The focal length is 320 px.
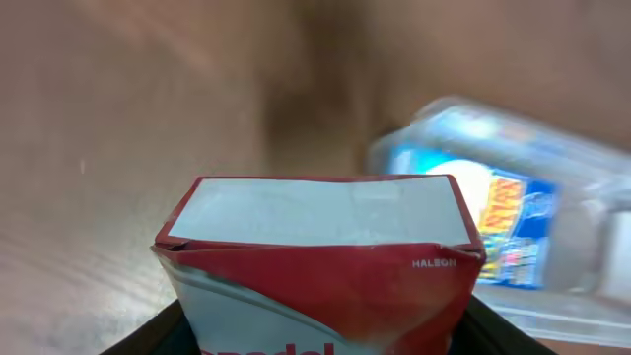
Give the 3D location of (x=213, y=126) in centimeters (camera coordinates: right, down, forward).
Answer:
(-8.1, -4.0, 25.0)

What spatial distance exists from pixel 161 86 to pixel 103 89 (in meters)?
0.039

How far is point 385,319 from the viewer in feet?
0.216

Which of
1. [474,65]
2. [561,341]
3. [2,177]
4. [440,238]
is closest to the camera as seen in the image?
[440,238]

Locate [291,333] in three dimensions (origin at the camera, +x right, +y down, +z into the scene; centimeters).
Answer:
(-0.6, 3.3, 6.8)

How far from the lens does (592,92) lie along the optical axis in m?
0.351

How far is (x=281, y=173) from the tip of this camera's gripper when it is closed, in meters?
0.175

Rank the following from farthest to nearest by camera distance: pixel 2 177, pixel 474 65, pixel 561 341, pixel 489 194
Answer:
pixel 561 341 > pixel 474 65 > pixel 489 194 > pixel 2 177

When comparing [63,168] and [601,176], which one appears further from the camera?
[601,176]

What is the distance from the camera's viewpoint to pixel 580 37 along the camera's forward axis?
346 millimetres

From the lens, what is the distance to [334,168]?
0.904ft

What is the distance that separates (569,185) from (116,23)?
45.0 cm

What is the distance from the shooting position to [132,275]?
23.5 cm

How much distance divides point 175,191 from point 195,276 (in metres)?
0.197

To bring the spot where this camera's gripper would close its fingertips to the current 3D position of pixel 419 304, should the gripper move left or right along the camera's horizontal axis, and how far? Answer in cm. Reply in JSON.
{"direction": "right", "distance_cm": 2.2}

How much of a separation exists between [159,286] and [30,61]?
18.2cm

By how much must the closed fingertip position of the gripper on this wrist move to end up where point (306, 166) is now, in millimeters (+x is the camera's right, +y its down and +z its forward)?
(-8, -44, 174)

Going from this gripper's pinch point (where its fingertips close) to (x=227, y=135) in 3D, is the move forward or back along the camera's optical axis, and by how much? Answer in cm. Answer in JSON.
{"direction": "forward", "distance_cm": 15.8}

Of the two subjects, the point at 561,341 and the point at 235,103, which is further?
the point at 561,341

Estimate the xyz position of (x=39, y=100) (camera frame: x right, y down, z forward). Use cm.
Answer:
(-19.3, -5.5, 22.1)

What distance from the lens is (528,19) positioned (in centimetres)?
32.9

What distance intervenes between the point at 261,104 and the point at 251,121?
0.017 m

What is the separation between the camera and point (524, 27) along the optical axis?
1.073 ft

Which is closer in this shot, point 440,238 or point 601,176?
point 440,238

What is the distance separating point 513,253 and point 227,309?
11.66 inches

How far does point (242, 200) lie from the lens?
7.5 centimetres

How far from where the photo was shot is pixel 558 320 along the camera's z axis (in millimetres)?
338
